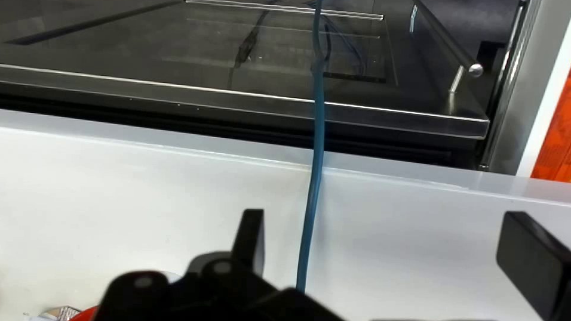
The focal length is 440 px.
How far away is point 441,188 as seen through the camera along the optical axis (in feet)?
1.18

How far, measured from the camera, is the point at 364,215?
0.38 m

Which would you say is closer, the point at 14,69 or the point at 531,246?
the point at 531,246

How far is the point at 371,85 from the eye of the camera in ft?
1.51

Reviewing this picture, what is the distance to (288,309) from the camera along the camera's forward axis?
90 mm

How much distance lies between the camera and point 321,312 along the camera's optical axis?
0.09 metres

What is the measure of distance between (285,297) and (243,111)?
34.2 centimetres

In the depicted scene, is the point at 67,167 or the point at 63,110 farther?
the point at 63,110

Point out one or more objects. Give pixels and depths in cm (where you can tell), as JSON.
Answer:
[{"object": "counter", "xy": [91, 201], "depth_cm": 43.0}, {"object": "cable", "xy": [316, 171]}]

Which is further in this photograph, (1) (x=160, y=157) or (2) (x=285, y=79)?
(2) (x=285, y=79)

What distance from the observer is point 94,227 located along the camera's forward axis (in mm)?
443

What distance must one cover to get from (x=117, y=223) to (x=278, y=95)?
202mm

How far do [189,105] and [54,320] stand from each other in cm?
30.6

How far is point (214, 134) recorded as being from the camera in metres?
0.45

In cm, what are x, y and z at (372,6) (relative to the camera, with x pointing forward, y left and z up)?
(67.2, -13.2, 23.4)

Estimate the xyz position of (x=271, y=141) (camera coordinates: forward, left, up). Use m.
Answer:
(0.440, 0.014, 0.019)

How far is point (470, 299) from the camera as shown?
401mm

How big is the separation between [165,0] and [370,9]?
327 millimetres
